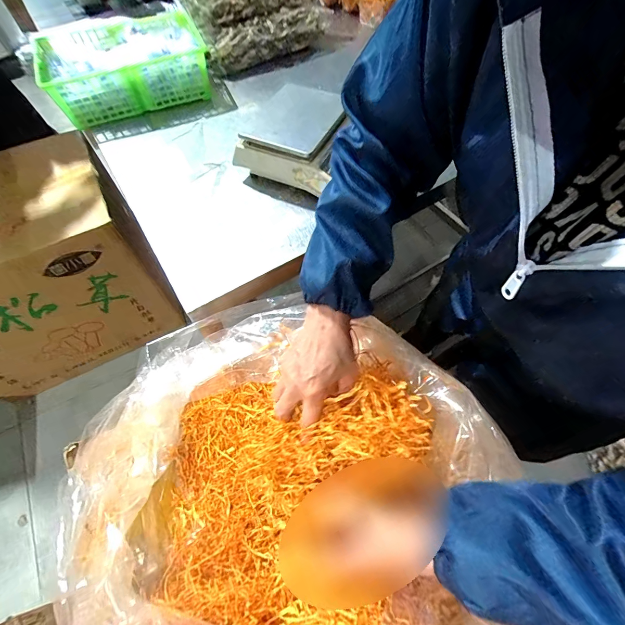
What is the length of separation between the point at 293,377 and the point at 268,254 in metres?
0.439

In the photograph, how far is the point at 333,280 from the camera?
1.084ft

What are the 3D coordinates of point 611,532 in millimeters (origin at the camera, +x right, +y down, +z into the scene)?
(208, 154, 235)

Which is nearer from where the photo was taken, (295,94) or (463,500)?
(463,500)

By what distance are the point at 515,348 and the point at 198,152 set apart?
625 mm

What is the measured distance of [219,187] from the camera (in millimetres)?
626

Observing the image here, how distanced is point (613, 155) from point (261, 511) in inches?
20.22

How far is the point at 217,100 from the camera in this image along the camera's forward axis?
29.41 inches

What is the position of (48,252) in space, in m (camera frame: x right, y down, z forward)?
(-0.634, -0.144, 0.763)

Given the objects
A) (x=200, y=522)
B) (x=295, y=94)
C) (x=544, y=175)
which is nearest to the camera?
(x=544, y=175)

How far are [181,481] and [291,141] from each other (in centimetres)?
56.7

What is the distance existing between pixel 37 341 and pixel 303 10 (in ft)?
3.779

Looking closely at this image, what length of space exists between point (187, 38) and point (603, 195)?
909mm

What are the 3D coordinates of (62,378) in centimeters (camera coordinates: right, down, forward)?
(-87.0, 23.0, 111.1)

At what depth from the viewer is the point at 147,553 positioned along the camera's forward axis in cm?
46.7

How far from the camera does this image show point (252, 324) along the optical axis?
49.7 centimetres

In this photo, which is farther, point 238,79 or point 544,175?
point 238,79

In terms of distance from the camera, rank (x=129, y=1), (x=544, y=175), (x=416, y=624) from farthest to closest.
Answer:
1. (x=129, y=1)
2. (x=416, y=624)
3. (x=544, y=175)

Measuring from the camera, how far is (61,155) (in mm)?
1003

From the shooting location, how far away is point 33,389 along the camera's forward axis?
3.578ft

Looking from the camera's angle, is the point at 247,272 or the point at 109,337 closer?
the point at 247,272

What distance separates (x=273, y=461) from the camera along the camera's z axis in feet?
1.251

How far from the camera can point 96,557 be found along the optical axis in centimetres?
36.5
